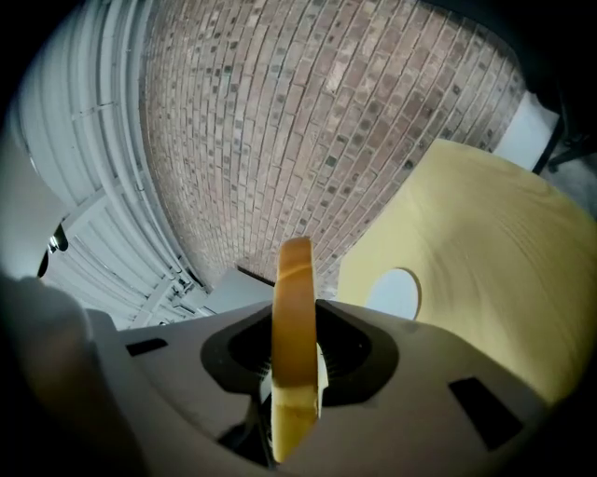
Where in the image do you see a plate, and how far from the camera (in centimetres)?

column 396, row 293, 25.2 centimeters

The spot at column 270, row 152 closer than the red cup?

not visible

